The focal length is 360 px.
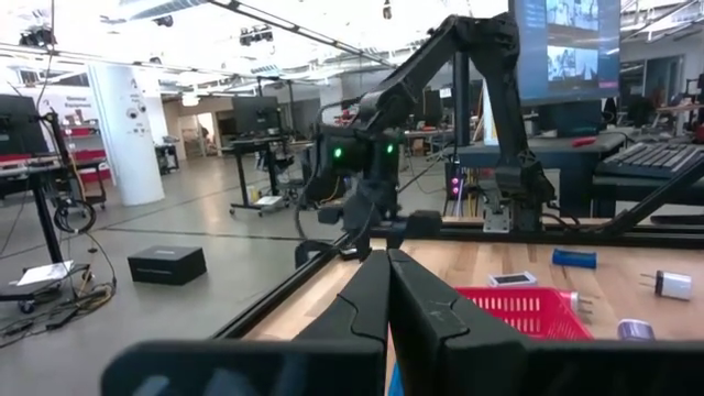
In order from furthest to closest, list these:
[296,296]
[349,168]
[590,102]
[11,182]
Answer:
1. [11,182]
2. [590,102]
3. [296,296]
4. [349,168]

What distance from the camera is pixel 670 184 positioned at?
61.4 centimetres

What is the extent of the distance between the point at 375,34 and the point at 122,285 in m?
4.243

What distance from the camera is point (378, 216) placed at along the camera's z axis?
0.534 metres

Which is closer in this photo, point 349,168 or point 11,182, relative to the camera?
point 349,168

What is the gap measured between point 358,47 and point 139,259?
3.861 m

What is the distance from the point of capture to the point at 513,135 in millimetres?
661

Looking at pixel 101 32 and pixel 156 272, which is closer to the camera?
pixel 156 272

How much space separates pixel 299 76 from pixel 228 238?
109.11 inches

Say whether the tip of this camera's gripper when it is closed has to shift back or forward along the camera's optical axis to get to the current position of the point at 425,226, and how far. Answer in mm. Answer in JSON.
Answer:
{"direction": "forward", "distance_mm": 416}

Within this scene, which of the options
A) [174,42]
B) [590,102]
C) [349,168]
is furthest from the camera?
[174,42]

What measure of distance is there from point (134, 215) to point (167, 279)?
101.73 inches

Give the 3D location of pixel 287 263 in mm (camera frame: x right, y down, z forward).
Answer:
(-538, 494, 2841)

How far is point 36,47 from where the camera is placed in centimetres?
409.3

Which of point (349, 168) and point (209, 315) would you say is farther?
point (209, 315)

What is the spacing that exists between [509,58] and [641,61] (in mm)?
5182

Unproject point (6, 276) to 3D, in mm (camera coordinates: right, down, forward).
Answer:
(-2906, 626, 2940)

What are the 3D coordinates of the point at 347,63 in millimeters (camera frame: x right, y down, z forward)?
(-119, -1999, 5148)

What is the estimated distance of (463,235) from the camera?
73.8 centimetres

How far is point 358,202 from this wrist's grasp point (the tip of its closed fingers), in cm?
42.8

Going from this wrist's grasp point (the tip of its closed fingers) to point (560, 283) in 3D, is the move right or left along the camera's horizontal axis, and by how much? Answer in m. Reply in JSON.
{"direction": "right", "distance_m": 0.296}

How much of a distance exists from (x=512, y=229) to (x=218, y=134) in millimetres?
5502

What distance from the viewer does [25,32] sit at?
4.026m

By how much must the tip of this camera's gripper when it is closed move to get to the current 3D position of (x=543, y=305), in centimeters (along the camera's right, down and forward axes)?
(20.6, 10.0, 29.6)

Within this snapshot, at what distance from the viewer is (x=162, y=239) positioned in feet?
12.289

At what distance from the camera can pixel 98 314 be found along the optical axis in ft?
7.707

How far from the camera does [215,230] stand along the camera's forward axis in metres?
3.912
